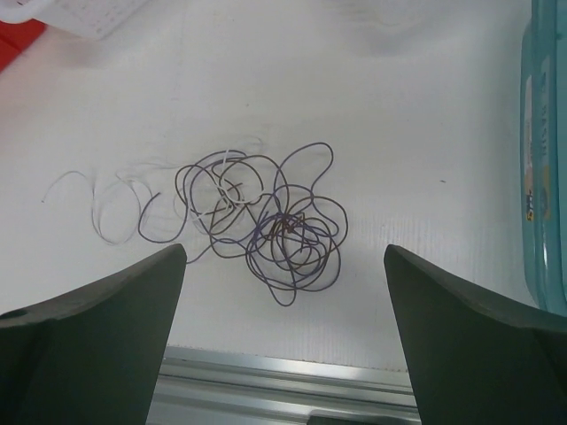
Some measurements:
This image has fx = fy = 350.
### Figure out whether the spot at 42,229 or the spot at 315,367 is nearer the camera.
the spot at 315,367

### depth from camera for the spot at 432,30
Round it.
roughly 38 cm

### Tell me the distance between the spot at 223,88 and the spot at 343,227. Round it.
roughly 21 cm

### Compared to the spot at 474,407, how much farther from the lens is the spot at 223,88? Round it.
roughly 32 cm

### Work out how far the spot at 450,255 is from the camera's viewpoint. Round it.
roughly 34 cm

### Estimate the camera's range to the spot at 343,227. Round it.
roughly 36 cm

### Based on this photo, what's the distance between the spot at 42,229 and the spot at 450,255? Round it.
roughly 46 cm

